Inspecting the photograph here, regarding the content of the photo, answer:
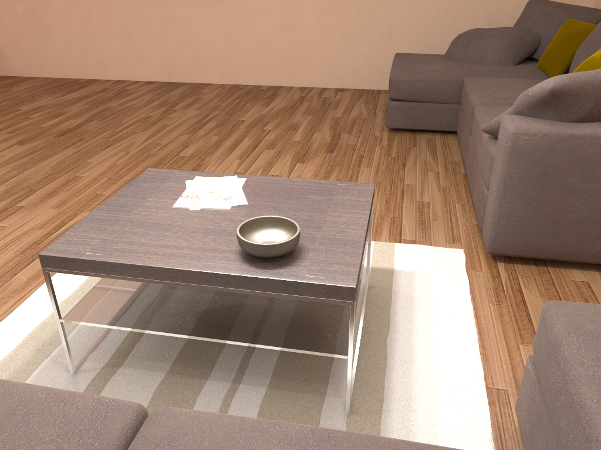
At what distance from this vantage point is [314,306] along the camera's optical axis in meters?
2.02

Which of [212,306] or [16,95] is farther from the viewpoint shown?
[16,95]

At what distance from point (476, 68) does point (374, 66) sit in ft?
6.30

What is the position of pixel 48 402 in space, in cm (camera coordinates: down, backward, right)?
(41, -121, -59)

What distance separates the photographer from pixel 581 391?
126 centimetres

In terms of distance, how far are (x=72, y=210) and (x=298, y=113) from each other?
2800mm

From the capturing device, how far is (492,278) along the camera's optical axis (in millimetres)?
2682

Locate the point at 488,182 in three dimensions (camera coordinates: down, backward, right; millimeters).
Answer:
(-237, -2893, 1042)

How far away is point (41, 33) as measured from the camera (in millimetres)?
7104

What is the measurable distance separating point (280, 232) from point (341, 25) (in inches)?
200

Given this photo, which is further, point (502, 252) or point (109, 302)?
point (502, 252)

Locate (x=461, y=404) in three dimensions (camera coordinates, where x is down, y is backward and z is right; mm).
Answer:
(660, -1909, 591)

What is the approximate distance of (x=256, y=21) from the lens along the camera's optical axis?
6476mm

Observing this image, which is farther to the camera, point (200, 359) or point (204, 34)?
point (204, 34)

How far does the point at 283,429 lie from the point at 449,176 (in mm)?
3147

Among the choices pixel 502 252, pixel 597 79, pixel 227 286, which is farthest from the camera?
pixel 502 252

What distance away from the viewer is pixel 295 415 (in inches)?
73.9

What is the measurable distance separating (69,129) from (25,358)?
137 inches

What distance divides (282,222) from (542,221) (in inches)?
58.6

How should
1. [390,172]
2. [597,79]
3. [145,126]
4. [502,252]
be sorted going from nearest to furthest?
[597,79]
[502,252]
[390,172]
[145,126]

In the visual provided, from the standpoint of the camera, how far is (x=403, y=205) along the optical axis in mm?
3471

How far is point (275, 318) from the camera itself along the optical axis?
1951mm

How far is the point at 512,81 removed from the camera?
13.8ft
